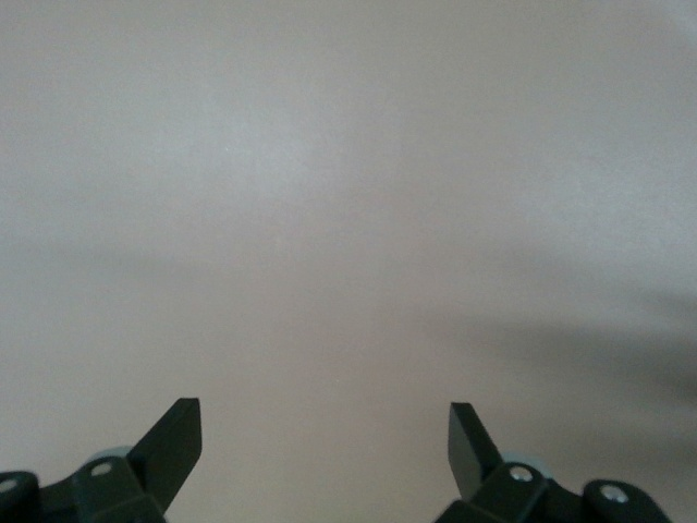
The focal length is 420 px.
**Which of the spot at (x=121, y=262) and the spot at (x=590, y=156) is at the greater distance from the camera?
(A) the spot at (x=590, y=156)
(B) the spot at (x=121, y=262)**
B

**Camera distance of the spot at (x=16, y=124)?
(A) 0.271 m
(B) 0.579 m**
B

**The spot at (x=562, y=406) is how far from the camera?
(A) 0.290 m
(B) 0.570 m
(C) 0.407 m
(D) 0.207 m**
B

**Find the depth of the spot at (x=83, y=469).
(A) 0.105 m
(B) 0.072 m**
A

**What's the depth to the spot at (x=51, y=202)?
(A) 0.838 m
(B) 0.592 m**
B

